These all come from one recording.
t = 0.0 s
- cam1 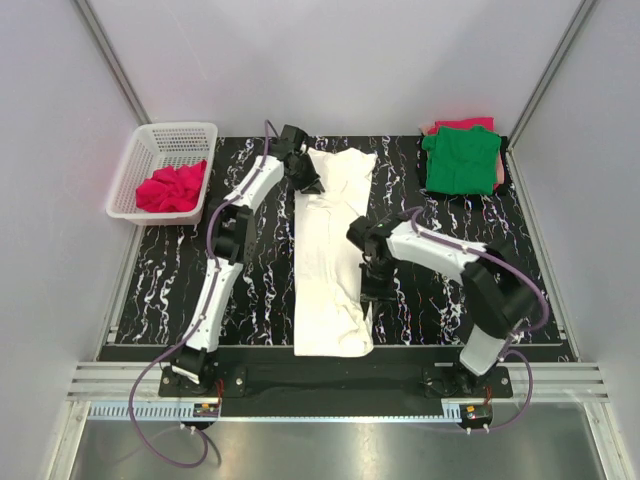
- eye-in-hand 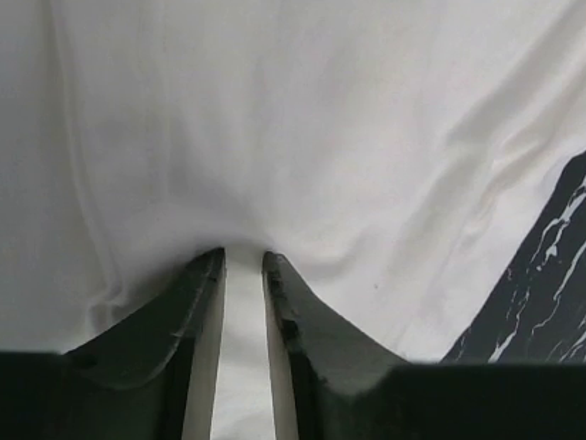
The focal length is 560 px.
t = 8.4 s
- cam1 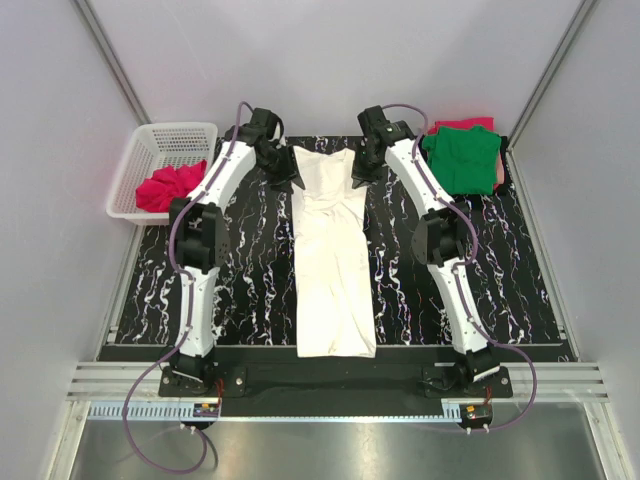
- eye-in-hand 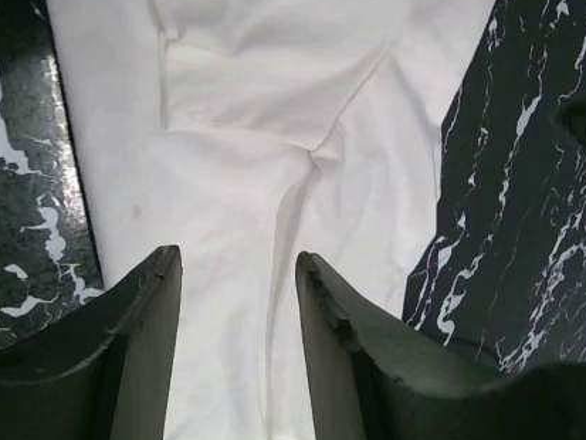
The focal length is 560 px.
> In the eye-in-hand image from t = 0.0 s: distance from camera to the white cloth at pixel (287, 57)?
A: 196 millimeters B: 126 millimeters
B: 126 millimeters
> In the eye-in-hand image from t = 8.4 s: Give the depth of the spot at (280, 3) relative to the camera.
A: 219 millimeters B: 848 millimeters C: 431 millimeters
A: 219 millimeters
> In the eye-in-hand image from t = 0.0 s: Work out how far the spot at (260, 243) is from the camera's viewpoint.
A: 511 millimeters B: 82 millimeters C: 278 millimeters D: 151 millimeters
D: 151 millimeters
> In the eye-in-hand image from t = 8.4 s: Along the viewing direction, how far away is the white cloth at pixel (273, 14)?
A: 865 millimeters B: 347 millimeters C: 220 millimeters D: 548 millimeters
C: 220 millimeters
